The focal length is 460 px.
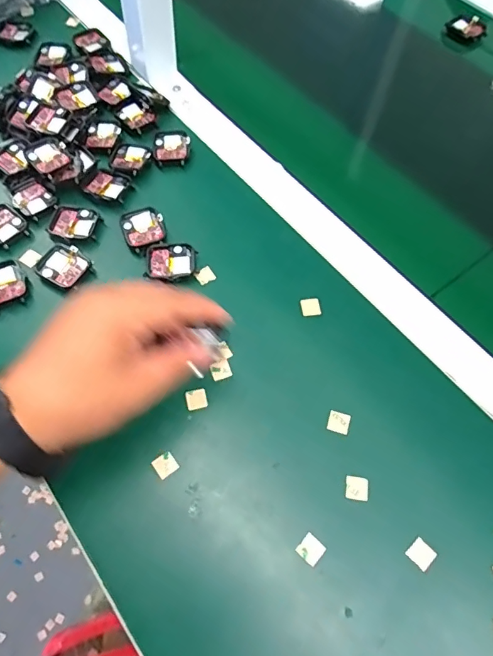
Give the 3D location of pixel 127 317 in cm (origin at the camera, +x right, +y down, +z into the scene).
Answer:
(-7.0, -0.6, 26.6)

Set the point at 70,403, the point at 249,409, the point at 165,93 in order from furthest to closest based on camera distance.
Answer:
the point at 165,93
the point at 249,409
the point at 70,403

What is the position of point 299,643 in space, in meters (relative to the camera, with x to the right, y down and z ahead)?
(0.033, 0.203, 0.291)

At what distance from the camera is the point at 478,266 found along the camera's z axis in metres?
1.314

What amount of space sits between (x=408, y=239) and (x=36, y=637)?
1434 millimetres

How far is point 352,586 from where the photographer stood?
30.3 centimetres

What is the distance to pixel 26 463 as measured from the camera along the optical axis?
0.863 feet

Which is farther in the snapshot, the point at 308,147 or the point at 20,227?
the point at 308,147

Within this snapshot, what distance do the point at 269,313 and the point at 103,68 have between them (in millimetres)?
359

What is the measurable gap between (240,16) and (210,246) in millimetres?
1293

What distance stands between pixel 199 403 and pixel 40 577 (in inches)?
32.42

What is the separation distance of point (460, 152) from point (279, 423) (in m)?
1.311

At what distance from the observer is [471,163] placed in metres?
1.355

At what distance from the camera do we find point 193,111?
1.677 feet

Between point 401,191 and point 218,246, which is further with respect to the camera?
point 401,191

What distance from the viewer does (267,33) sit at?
4.671ft

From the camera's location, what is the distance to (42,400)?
245mm

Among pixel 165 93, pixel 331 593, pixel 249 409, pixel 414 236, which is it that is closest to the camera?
pixel 331 593

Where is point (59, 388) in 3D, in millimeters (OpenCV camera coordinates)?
(-104, 34, 248)

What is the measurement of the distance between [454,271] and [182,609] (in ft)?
4.285

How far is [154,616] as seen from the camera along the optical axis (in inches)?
11.57

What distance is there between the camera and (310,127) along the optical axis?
1.350 m

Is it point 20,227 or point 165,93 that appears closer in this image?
point 20,227
